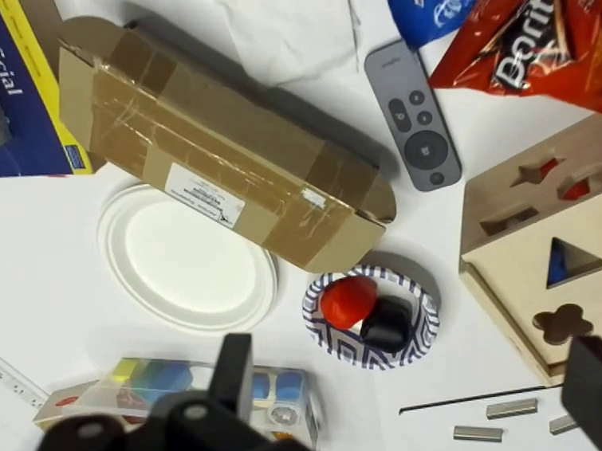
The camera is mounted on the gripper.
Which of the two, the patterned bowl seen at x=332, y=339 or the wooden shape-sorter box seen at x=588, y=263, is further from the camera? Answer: the patterned bowl
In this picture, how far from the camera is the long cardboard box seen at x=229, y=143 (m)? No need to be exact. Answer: roughly 0.49 meters
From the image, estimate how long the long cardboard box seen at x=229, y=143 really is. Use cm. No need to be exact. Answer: roughly 30 centimeters
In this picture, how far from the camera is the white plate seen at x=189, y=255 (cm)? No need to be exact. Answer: roughly 69 centimeters
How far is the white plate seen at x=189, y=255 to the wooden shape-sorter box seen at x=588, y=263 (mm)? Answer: roughly 429 millimeters
